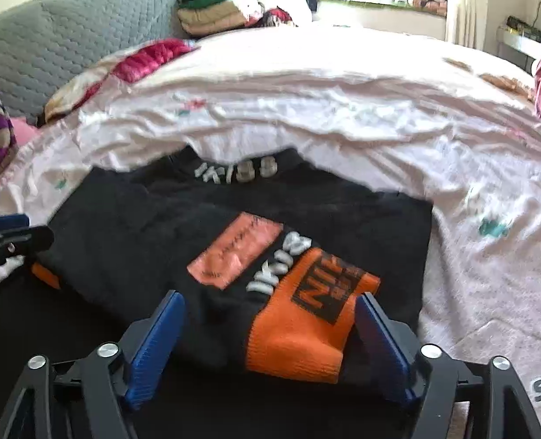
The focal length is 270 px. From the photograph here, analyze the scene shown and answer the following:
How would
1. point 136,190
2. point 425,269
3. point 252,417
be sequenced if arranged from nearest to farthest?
point 252,417
point 425,269
point 136,190

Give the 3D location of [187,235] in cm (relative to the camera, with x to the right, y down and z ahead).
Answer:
(-6.6, 1.2, 20.9)

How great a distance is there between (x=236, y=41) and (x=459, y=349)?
4.425 feet

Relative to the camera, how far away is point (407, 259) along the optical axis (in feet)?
0.563

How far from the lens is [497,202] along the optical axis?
0.676 feet

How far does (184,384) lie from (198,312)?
4.7cm

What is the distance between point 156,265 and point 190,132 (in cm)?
24.9

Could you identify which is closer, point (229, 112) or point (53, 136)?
point (229, 112)

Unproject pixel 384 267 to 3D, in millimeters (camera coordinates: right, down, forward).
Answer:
(78, 32, 171)

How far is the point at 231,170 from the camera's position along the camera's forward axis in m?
0.280

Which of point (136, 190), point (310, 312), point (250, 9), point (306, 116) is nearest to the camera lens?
point (310, 312)

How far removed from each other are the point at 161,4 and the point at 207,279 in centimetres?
184.8

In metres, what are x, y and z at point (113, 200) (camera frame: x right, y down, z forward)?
(-0.168, -0.021, 0.256)

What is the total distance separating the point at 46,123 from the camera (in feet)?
2.174

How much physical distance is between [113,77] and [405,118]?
737 millimetres

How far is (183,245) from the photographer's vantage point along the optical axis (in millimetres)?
201

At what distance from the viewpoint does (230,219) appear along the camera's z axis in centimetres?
22.2

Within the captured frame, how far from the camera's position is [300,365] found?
122mm

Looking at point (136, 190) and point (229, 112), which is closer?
point (136, 190)

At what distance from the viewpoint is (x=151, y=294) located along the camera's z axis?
16.4 cm

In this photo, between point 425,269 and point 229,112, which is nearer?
point 425,269

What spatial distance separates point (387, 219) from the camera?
0.198 meters

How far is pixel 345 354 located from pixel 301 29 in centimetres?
157.8
